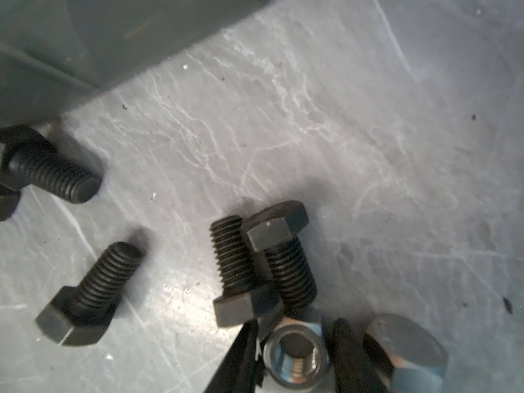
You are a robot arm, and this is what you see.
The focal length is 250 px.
Input: If the silver hex bolt at (409, 360) rolls and bumps the silver nut at (296, 361), does the silver nut at (296, 361) get pushed left or right as the camera sees it?
Output: Left.
Input: If a zoomed-in crop is centered on the silver hex bolt at (409, 360) and I want it on the silver nut at (296, 361) instead, which way do I slide the crop, left or right?
Output: Left.
